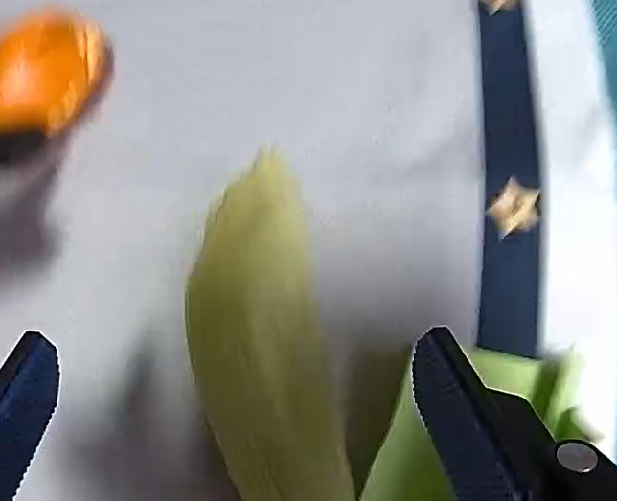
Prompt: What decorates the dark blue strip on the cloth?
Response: It is decorated with gold-coloured stars.

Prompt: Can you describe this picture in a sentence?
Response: Two dark gripper fingers reach over a pale cloth holding a long yellow-green leafy item, with a brighter green item at the bottom right and a shiny orange object at the upper left.

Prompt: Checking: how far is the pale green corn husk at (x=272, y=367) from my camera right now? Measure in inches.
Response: 6.5 inches.

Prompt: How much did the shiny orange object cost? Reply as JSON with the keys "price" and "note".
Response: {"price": null, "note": "The price can't be told from the photo."}

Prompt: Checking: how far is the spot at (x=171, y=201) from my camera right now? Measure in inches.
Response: The depth is 8.2 inches.

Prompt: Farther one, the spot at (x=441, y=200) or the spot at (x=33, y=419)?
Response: The spot at (x=441, y=200) is more distant.

